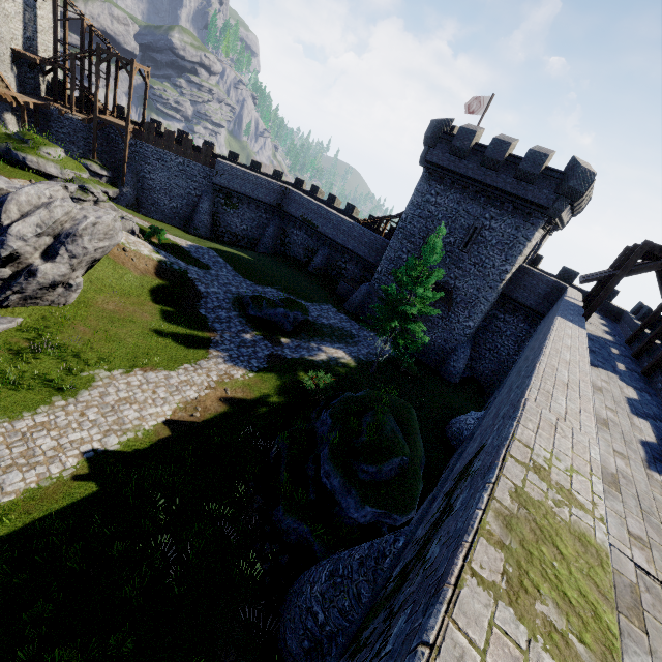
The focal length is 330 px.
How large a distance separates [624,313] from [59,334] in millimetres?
34975

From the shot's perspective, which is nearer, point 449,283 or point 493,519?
point 493,519

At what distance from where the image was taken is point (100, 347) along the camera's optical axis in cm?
1595

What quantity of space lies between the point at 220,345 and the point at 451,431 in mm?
15385

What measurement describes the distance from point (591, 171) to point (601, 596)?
2569 centimetres

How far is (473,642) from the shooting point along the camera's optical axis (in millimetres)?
1695

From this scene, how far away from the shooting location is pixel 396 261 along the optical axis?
29.2 metres

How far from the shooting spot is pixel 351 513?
1153 cm

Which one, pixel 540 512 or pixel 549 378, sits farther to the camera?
pixel 549 378

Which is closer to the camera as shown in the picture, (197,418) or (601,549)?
(601,549)

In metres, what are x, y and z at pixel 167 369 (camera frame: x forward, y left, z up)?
(16.66, 8.25, -1.95)

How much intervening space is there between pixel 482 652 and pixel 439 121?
29421mm

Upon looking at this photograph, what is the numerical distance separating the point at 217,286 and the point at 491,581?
83.0ft

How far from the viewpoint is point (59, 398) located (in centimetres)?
1308

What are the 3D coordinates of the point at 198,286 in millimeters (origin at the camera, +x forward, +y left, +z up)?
(23500, 9437, 3195)

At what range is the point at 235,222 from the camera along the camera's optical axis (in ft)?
135

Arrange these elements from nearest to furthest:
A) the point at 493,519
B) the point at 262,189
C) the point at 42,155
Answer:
1. the point at 493,519
2. the point at 42,155
3. the point at 262,189

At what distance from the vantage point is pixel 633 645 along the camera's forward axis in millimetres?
3150

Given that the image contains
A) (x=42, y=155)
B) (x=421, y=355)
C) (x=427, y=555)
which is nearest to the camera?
(x=427, y=555)

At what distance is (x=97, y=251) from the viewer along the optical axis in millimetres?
15625

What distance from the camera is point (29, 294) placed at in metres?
14.5

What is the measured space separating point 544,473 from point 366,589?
20.9 feet

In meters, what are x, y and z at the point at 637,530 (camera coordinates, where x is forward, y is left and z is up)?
(4.69, -4.35, -2.82)
